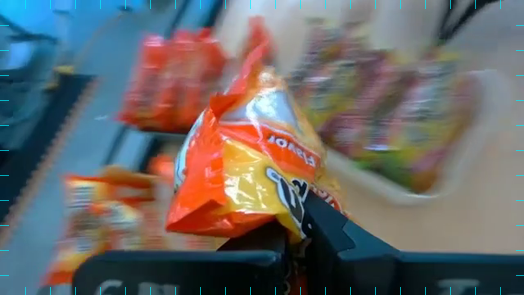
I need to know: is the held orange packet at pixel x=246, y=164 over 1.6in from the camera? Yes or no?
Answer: Yes
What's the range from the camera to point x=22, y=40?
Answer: 91.5in
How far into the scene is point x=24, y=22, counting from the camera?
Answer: 94.1in
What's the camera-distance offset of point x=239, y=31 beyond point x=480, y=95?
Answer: 6.9in
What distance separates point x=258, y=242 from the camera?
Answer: 2.5in
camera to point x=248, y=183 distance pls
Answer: 2.9in
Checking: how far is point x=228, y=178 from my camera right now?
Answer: 2.9in
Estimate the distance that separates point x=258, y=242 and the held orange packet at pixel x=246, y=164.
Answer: 0.9in
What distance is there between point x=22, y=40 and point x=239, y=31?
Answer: 113.5in
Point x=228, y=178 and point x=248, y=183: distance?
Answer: 0.2in
